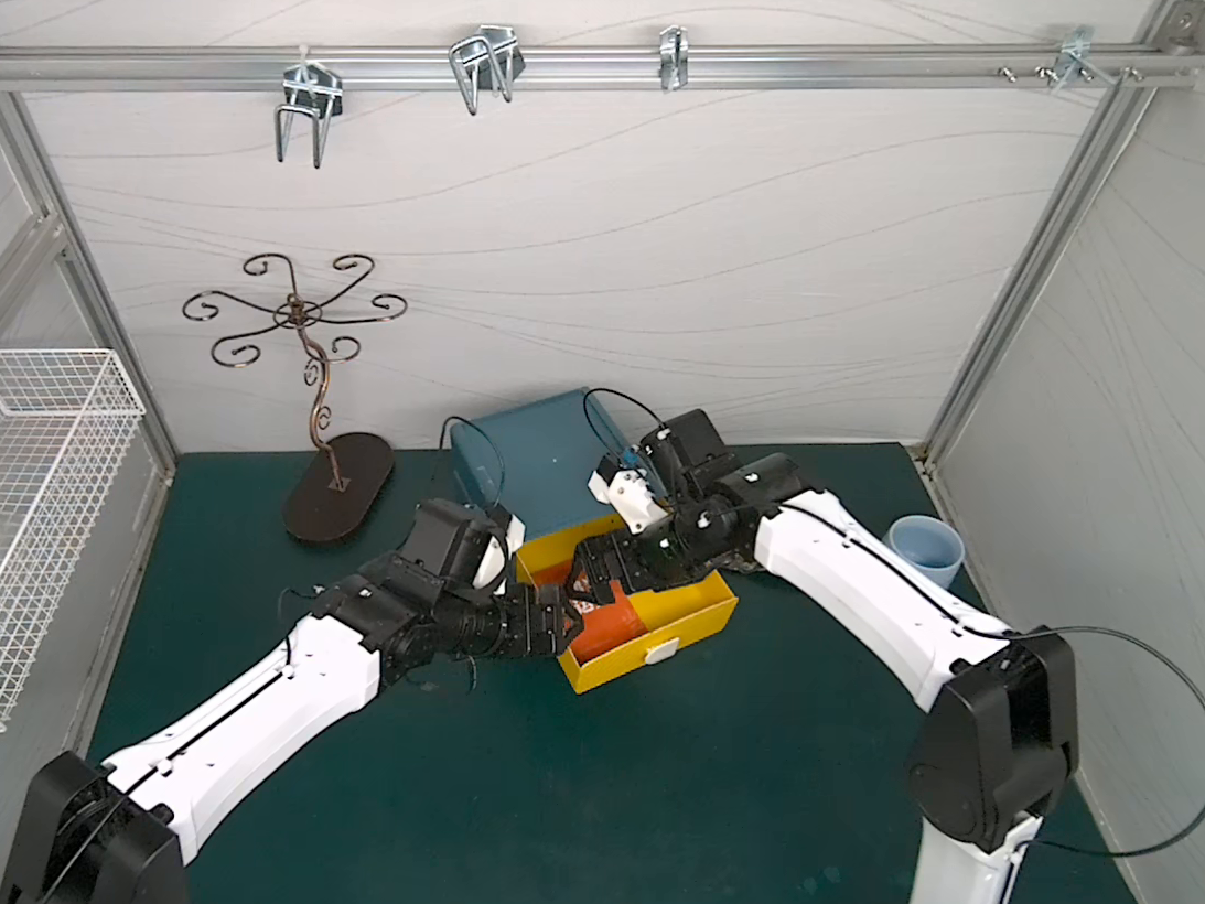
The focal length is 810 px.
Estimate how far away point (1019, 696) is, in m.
0.538
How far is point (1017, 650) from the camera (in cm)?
51.2
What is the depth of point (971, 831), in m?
0.510
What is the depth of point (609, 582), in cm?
78.1
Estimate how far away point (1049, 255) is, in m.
0.991
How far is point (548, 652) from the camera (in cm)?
71.2
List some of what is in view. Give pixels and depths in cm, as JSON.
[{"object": "brown metal jewelry stand", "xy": [343, 476], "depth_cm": 117.0}]
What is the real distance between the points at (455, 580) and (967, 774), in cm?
37.7
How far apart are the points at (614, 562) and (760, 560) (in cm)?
16.5
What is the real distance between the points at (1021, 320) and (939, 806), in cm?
80.0
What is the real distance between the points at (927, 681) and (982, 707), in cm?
4.0
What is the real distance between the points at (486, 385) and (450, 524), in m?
0.567
